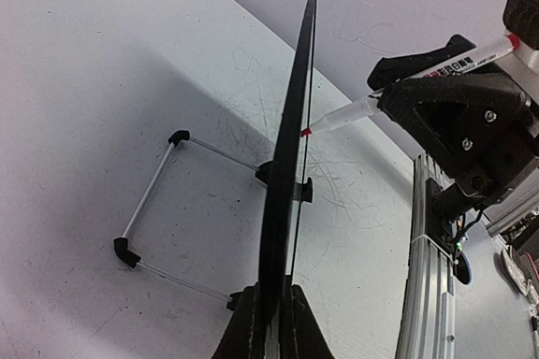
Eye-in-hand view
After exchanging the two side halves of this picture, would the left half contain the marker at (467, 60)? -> yes
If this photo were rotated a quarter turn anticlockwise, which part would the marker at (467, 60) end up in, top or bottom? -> top
